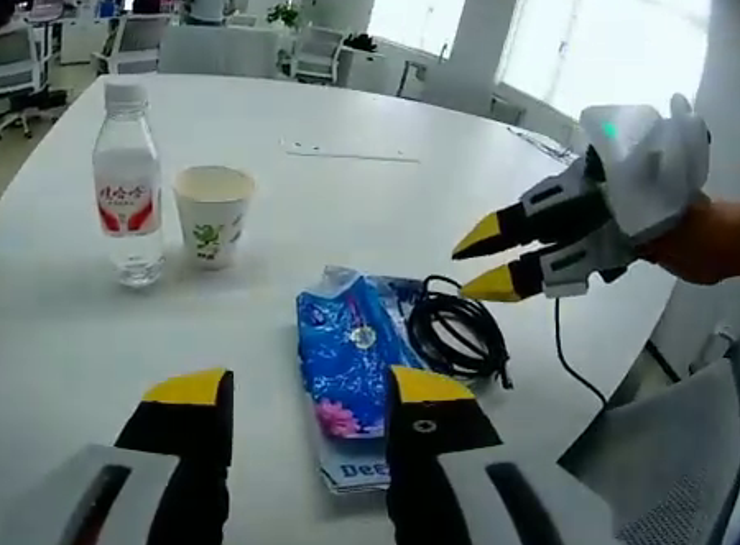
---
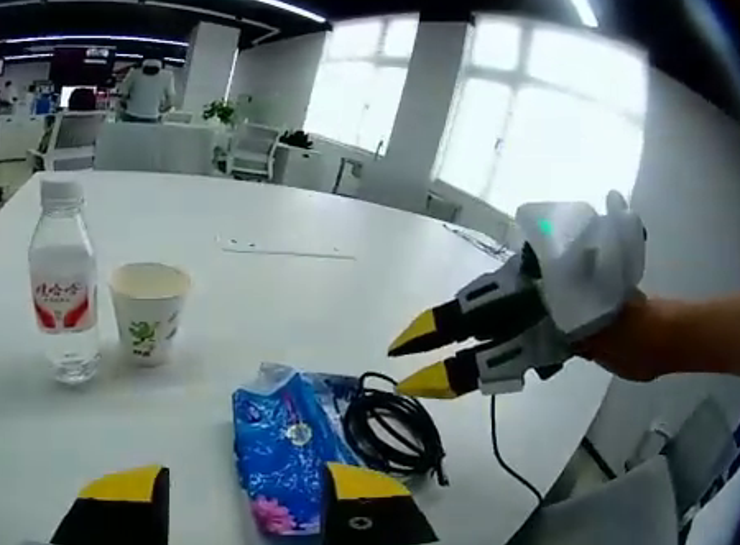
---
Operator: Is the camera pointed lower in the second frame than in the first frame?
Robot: no
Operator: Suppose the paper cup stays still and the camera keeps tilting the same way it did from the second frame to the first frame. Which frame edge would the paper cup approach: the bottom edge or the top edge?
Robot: the top edge
